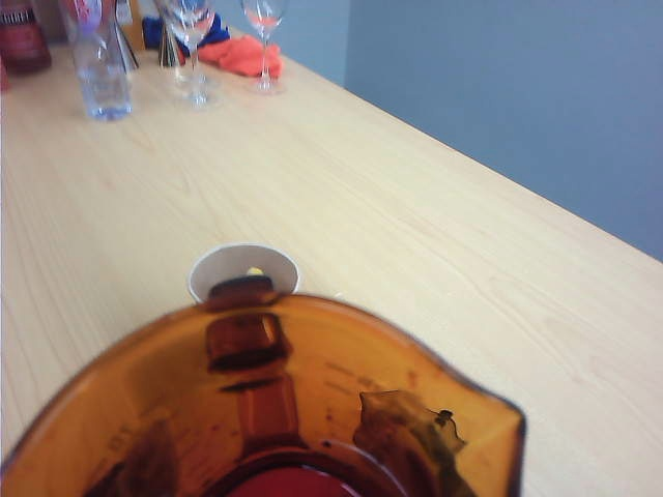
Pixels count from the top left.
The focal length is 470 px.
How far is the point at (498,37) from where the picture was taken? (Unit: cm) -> Close to 177.2cm.
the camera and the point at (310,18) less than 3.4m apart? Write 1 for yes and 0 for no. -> 1
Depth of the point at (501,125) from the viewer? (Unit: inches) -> It's 73.0in away.
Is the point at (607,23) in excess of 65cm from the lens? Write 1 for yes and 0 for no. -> 1
